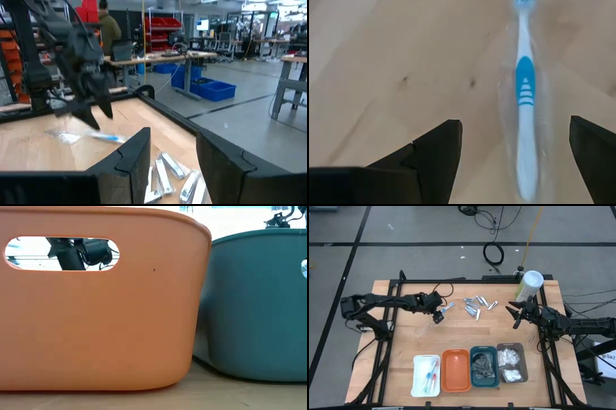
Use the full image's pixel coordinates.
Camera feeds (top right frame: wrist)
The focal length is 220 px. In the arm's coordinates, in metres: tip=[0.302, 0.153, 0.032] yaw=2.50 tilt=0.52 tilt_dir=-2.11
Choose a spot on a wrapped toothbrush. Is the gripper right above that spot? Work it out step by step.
Wrapped toothbrush: pixel (523, 96)
Going straight down, the gripper lands at: (513, 122)
Error right in the picture: about 0.007 m
Error up in the picture: about 0.016 m
Picture right, in the arm's axes = (cos(yaw), sin(yaw)) = (cos(2.50), sin(2.50)) = (-0.801, 0.598)
Picture up, in the arm's axes = (-sin(yaw), cos(yaw)) = (-0.598, -0.801)
Move = error right * picture right + error up * picture up = 0.007 * (-0.801, 0.598) + 0.016 * (-0.598, -0.801) = (-0.015, -0.009) m
New position = tip + move = (0.302, 0.153) + (-0.015, -0.009) = (0.287, 0.144) m
Distance to move = sqrt((-0.015)^2 + (-0.009)^2) = 0.017 m
Lined up (within 0.02 m)? 0.017 < 0.02, so yes
